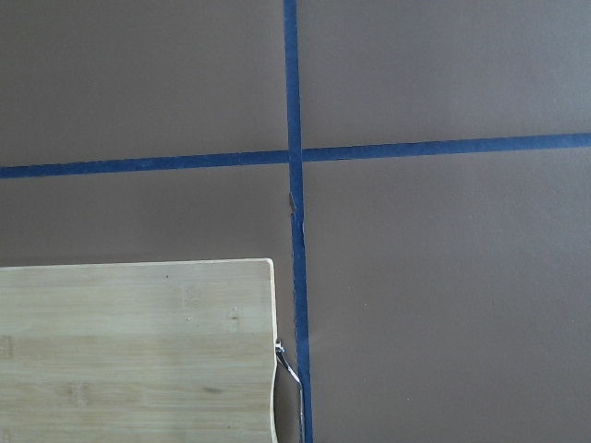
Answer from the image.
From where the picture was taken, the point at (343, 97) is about thirteen inches away.
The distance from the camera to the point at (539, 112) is thirteen inches.
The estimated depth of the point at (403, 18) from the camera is thirteen inches.
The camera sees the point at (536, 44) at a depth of thirteen inches.
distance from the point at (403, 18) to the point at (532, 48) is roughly four inches
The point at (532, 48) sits thirteen inches from the camera.
